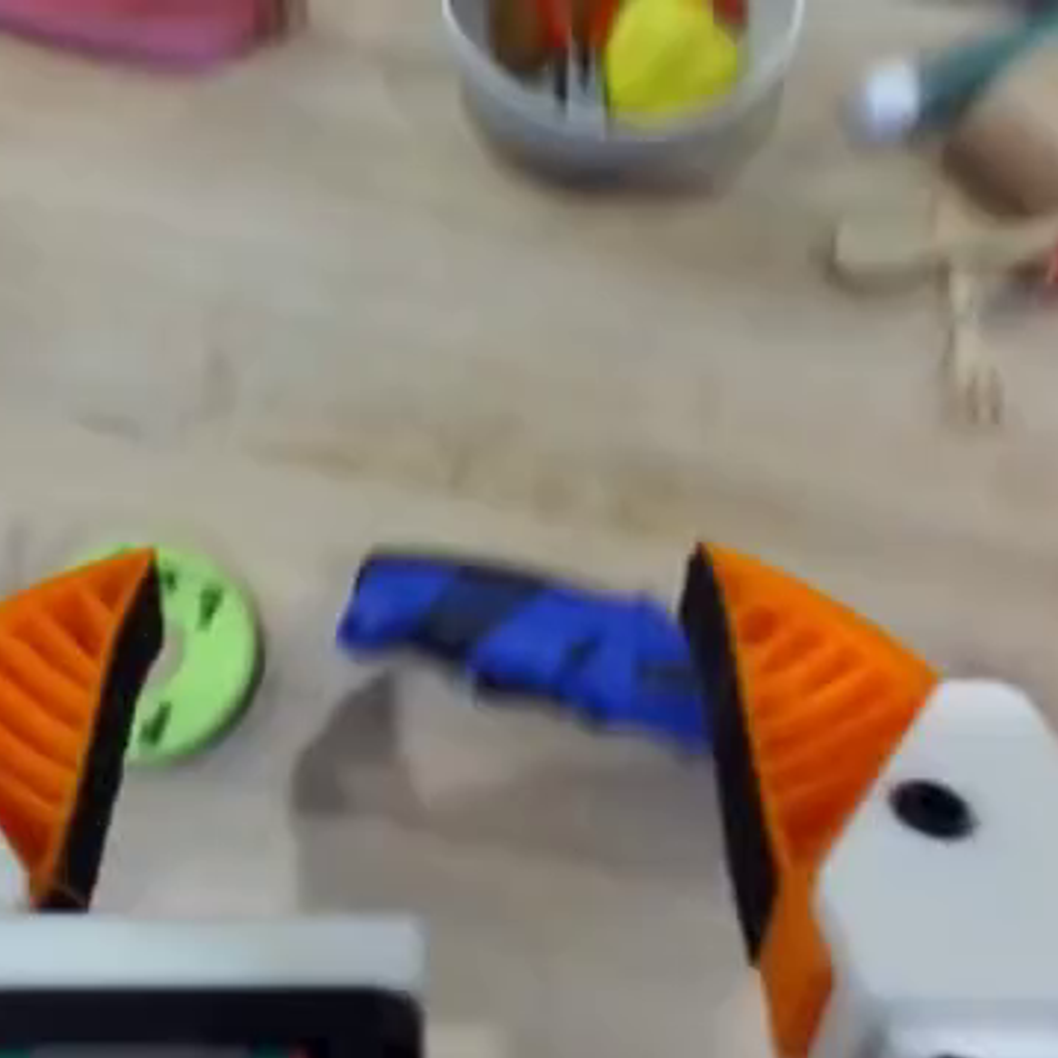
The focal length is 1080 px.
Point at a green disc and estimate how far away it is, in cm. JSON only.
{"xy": [190, 705], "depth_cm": 40.5}
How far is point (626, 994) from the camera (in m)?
0.39
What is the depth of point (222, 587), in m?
0.42
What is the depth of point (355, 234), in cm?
48.9
